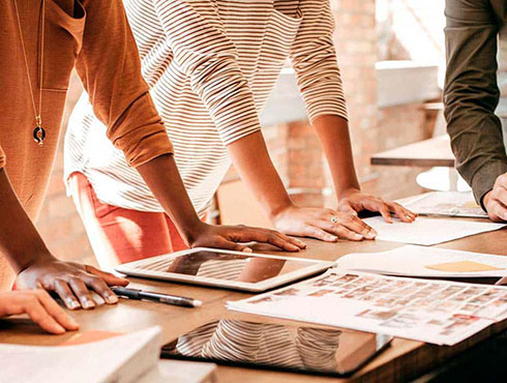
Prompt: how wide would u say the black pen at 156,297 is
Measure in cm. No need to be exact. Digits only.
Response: 1

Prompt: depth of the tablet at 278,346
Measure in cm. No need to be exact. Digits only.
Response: 121

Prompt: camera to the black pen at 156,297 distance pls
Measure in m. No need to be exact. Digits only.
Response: 1.38

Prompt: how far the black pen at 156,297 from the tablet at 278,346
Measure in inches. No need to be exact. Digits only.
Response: 9

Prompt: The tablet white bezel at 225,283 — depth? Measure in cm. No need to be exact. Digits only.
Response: 142

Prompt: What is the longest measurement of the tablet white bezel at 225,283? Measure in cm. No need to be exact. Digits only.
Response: 25

